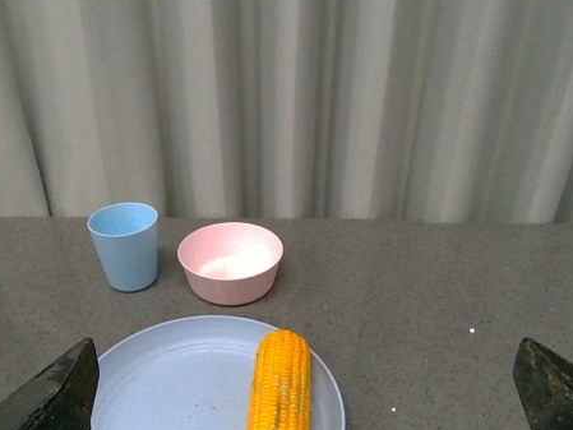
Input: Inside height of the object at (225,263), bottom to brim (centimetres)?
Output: 4.1
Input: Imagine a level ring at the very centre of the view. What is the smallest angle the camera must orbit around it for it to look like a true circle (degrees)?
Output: 63
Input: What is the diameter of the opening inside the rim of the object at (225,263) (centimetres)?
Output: 11.8
